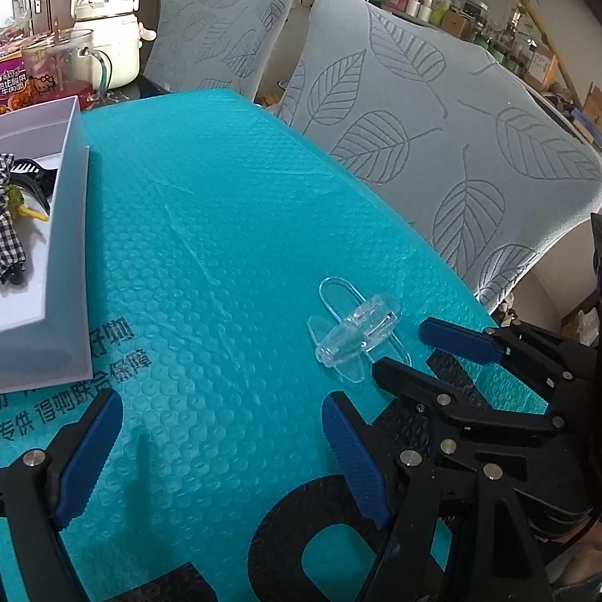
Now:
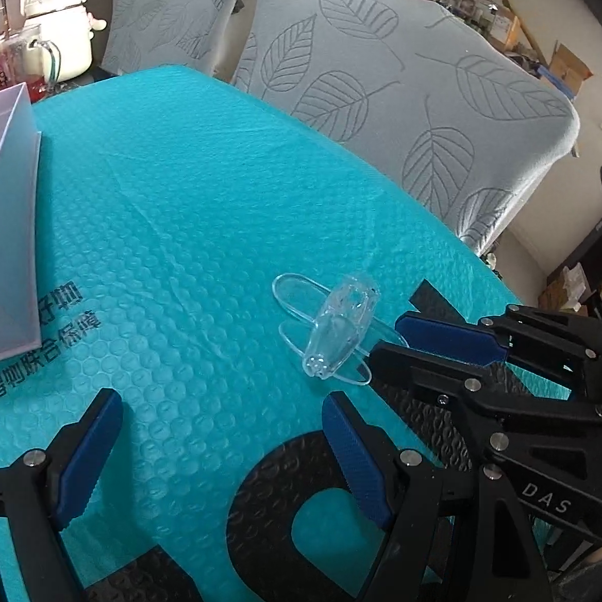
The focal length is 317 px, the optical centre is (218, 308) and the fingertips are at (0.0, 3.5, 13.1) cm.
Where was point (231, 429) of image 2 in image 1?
[262, 469]
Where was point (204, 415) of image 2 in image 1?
[240, 456]
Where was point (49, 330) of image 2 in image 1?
[100, 362]
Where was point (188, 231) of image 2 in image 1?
[236, 278]
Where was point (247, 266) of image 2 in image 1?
[286, 315]
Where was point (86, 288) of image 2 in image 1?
[138, 327]
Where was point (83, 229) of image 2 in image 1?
[135, 262]
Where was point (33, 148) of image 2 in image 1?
[82, 165]
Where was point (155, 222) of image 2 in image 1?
[204, 265]
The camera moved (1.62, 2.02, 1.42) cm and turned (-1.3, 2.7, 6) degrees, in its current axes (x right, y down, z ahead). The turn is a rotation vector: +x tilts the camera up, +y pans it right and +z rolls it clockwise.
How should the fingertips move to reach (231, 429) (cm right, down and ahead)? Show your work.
Match in image 1: (262, 469)
Lens distortion: too large to triangulate
Depth ≈ 11.9 cm
Right of the camera ≈ 0.5 cm
Down from the camera ≈ 4.8 cm
From the fingertips = (right, down, depth) − fingertips = (0.5, 4.8, 11.9) − (0.0, 3.5, 13.1) = (0.5, 1.3, -1.2) cm
Between the fingers? yes
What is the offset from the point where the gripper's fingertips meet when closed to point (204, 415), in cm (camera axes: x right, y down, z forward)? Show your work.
Match in image 1: (240, 456)
Lens distortion: too large to triangulate
Depth ≈ 12.1 cm
Right of the camera = (x − centre x) × depth ÷ focal length = (204 − 218) × 12.1 ÷ 317 = -0.5 cm
Down from the camera = (y − centre y) × depth ÷ focal length = (415 − 308) × 12.1 ÷ 317 = 4.1 cm
From the fingertips = (right, down, depth) − fingertips = (-0.5, 4.1, 12.1) − (0.0, 3.5, 13.1) = (-0.5, 0.6, -1.0) cm
Between the fingers? yes
